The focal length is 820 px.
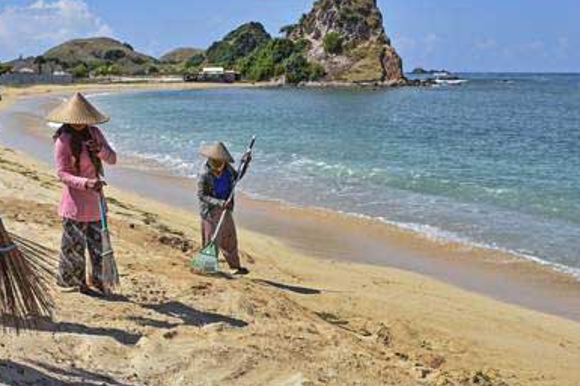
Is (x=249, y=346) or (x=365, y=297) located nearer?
(x=249, y=346)

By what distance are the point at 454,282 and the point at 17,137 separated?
776 inches

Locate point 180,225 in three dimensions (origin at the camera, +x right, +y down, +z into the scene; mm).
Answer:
(-1569, 462, 11719)

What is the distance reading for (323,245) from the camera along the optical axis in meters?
11.3

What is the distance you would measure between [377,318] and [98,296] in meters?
2.47

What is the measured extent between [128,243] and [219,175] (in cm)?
152

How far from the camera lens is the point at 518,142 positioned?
99.0 ft

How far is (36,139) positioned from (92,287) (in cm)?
2036

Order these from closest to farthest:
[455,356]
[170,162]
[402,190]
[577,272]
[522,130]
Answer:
[455,356] → [577,272] → [402,190] → [170,162] → [522,130]

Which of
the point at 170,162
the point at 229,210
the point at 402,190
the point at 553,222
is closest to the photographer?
the point at 229,210

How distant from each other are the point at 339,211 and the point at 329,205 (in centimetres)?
72

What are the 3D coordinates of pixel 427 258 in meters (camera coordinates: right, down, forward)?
(1.78, 0.85, 10.65)

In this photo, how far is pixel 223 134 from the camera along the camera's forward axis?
32980 millimetres

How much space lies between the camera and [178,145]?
2685cm

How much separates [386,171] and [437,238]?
8.41m

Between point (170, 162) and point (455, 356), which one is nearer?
point (455, 356)

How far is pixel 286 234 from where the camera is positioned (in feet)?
39.3

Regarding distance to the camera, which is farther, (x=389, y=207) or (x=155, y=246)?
(x=389, y=207)

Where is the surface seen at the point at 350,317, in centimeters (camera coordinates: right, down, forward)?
(54, 111, 735)

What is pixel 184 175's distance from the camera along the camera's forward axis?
18.8 meters

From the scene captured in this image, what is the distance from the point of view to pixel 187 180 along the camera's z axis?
1794 centimetres

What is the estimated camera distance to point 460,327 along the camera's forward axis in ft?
24.2

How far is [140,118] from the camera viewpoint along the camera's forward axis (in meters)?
41.2
